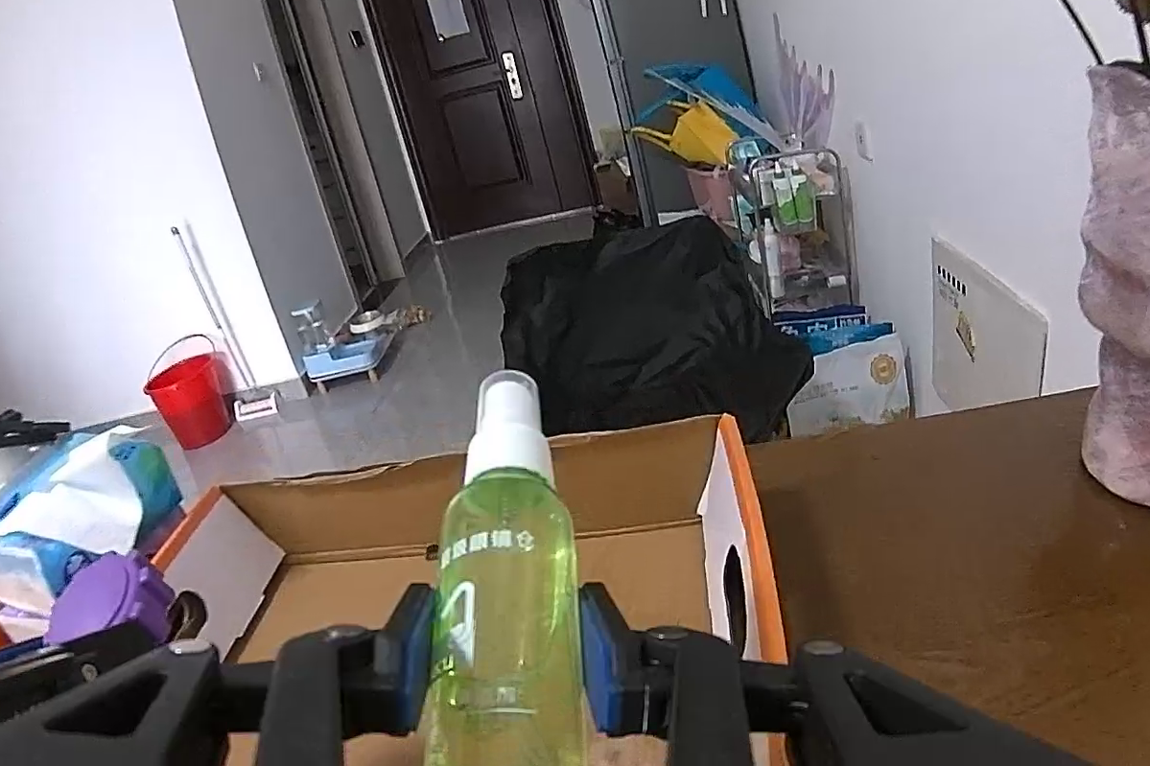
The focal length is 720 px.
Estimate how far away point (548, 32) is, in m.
3.940
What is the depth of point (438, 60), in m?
4.101
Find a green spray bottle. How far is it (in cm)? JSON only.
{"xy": [509, 594], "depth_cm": 12.7}
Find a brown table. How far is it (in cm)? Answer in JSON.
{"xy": [1032, 604], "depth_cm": 27.4}
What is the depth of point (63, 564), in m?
0.356
